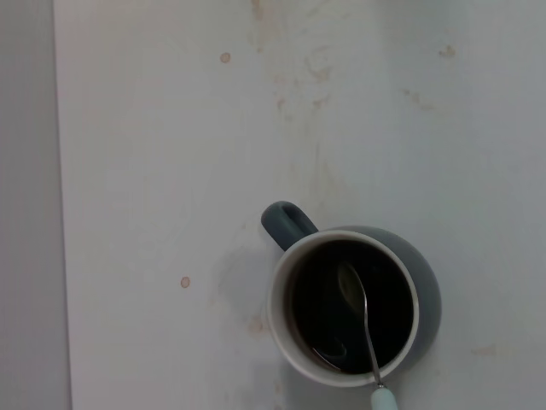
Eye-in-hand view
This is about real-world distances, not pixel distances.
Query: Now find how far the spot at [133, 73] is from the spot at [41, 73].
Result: 7.9 centimetres
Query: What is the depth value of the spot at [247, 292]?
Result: 39.4 centimetres
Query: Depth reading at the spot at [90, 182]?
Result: 46.3 centimetres
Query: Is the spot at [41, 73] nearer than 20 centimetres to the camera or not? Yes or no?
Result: no
